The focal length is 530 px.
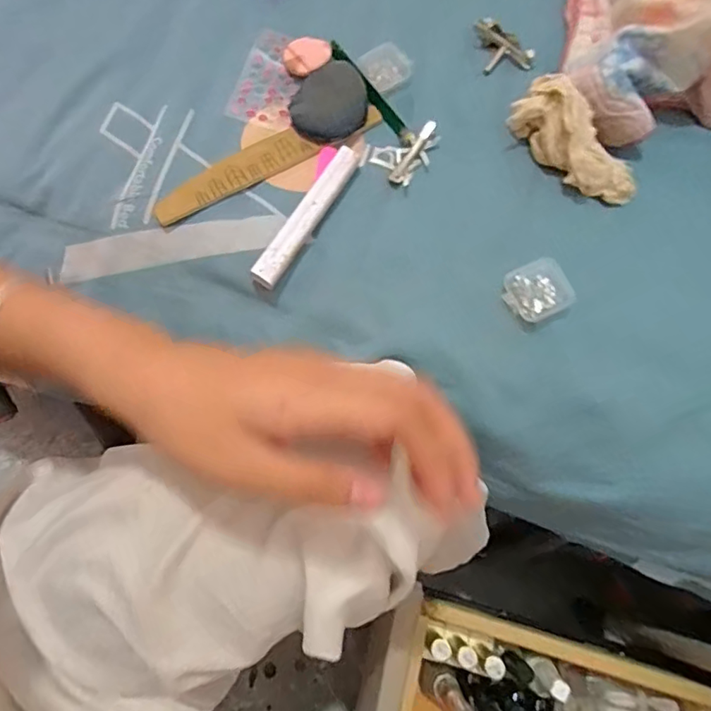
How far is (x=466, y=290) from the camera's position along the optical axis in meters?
0.357

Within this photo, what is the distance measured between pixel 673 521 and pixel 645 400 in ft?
0.283

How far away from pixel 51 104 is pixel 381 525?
0.375 meters

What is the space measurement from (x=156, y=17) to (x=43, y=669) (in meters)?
0.475

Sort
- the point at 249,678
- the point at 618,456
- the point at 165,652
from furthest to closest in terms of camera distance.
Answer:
the point at 249,678 > the point at 618,456 > the point at 165,652

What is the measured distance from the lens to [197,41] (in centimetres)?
38.8

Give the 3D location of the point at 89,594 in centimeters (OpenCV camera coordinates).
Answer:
(-15.2, 13.4, 30.2)

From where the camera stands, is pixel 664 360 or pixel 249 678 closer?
pixel 664 360

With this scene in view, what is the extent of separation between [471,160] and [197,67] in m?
0.220

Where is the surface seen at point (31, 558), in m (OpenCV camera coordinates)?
(-0.202, 0.125, 0.324)

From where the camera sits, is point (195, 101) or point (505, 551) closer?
point (195, 101)

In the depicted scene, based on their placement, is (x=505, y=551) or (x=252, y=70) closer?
(x=252, y=70)

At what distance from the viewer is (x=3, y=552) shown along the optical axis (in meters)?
0.330

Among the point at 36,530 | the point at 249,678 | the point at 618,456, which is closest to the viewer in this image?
the point at 36,530

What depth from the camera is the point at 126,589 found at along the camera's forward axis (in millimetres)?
290

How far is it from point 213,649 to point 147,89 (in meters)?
0.374

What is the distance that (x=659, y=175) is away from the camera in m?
0.387

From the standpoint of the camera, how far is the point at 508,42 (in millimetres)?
405

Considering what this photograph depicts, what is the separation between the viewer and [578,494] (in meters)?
0.383

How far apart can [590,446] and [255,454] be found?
250 millimetres

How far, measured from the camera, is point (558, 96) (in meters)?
0.358

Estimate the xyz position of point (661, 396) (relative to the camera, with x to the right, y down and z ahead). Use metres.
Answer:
(0.186, 0.023, 0.352)

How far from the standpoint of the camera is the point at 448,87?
39.8 centimetres
